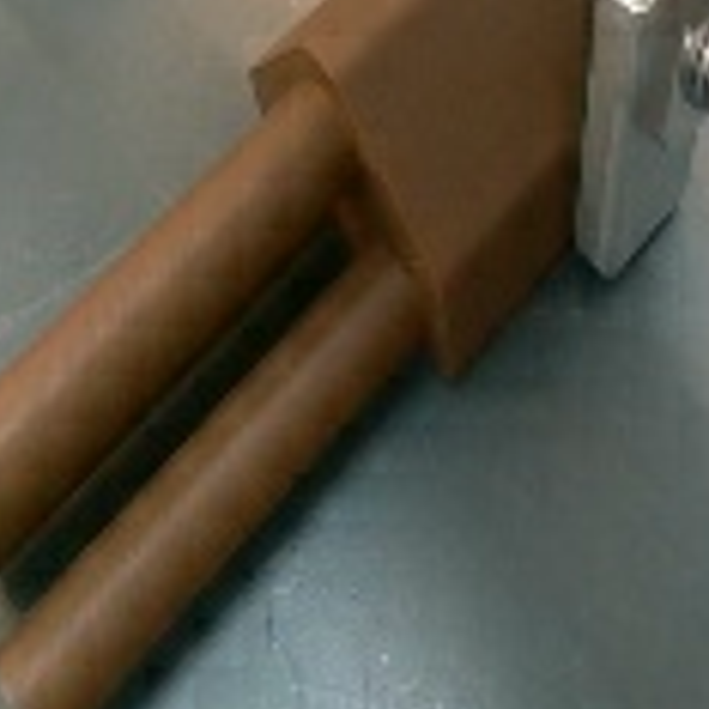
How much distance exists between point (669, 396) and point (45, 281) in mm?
95

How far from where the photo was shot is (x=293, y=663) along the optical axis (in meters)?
0.125

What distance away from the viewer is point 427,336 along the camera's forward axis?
13.1cm

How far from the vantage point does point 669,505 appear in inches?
4.89

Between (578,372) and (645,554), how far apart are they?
22 millimetres

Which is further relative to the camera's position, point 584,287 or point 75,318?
point 584,287

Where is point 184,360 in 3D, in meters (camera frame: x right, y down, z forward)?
(-0.020, 0.000, 0.114)

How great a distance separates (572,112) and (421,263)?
0.087 ft

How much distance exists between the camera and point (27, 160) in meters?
0.161

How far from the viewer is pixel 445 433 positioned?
5.23 inches

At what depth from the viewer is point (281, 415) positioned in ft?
0.397

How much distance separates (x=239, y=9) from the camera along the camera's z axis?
0.548 ft

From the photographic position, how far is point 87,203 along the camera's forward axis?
0.156 m

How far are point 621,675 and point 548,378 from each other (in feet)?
0.106

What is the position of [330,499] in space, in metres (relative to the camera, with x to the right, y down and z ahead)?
(-0.003, 0.015, 0.132)

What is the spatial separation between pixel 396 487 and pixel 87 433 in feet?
0.137

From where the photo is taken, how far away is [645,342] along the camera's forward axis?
0.437ft

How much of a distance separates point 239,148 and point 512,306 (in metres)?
0.042

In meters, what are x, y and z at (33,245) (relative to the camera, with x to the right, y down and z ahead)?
(-0.050, -0.013, 0.154)

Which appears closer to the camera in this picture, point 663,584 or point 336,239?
point 663,584
